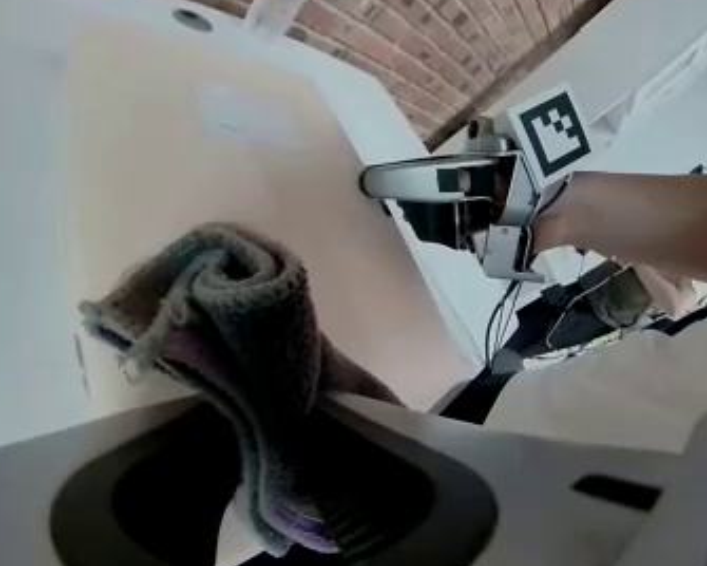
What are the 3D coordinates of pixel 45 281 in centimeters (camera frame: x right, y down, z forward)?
(-16.8, 0.5, 12.6)

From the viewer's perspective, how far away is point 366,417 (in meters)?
0.087

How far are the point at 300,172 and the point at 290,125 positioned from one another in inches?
2.01

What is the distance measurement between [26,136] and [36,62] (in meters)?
0.092

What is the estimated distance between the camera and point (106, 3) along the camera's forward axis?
0.687ft

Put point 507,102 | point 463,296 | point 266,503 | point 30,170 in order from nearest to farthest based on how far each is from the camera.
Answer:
1. point 266,503
2. point 30,170
3. point 463,296
4. point 507,102

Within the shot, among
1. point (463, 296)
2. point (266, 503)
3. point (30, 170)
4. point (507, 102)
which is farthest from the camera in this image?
point (507, 102)

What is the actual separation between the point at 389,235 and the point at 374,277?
5.2 centimetres

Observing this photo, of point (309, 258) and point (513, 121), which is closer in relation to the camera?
point (309, 258)

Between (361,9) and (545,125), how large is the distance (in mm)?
511

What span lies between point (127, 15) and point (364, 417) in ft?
1.454

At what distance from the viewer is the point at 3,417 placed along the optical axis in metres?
0.092

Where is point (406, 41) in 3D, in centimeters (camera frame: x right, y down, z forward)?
(15.3, -55.5, 64.1)

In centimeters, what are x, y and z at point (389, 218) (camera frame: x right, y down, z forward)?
(3.2, -5.5, 27.8)

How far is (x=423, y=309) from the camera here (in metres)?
0.260

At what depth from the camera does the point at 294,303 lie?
0.250 ft

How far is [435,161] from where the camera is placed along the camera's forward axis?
0.251 meters

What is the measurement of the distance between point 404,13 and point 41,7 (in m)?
0.666

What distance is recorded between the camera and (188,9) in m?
0.306

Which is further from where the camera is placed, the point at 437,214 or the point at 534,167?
the point at 437,214

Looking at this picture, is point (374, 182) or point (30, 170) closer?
point (30, 170)

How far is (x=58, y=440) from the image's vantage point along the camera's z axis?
0.051 m

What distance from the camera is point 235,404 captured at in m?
0.077
